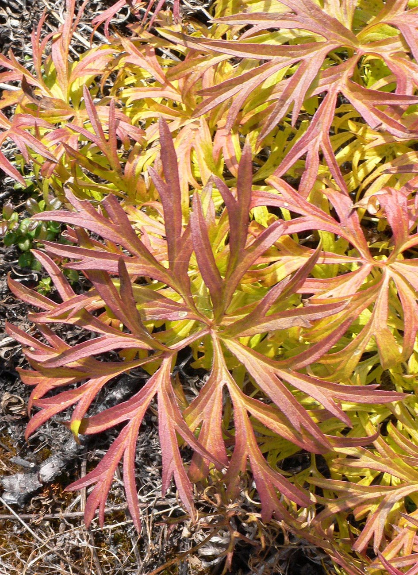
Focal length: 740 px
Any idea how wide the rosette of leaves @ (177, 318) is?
13.5 cm.
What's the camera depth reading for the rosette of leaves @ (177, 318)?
25.3 cm.
